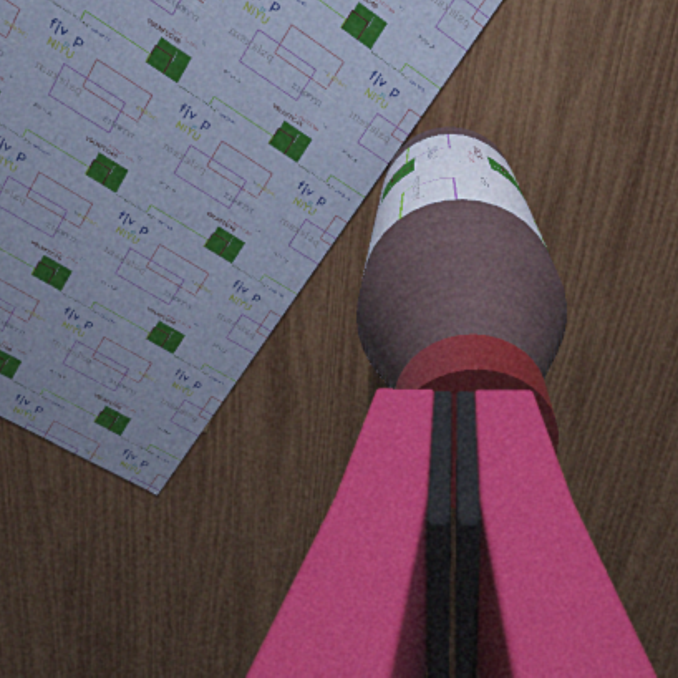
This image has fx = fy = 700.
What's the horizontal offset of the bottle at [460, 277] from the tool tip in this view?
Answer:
right 0.1 centimeters
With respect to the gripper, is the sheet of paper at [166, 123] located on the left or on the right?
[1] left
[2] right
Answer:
1
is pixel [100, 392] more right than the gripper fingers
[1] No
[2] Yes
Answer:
1
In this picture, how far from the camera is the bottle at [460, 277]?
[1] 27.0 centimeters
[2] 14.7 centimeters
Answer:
2
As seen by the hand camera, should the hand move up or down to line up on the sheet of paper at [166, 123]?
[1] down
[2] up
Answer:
2
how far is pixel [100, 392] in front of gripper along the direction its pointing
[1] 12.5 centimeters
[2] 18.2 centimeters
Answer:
2
